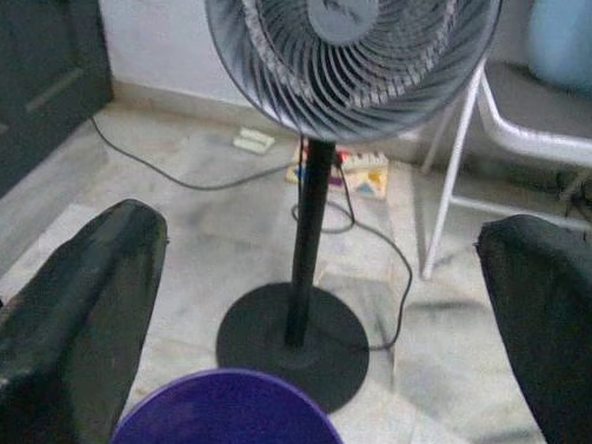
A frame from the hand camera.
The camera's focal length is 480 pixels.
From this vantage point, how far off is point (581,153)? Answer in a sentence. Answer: Along the camera's viewing axis, point (581,153) is 32.2 in out.
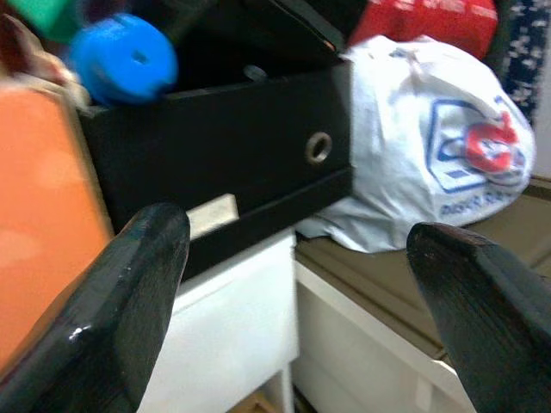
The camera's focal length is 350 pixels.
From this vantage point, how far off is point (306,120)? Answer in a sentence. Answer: Along the camera's viewing axis, point (306,120) is 10.5 in out.
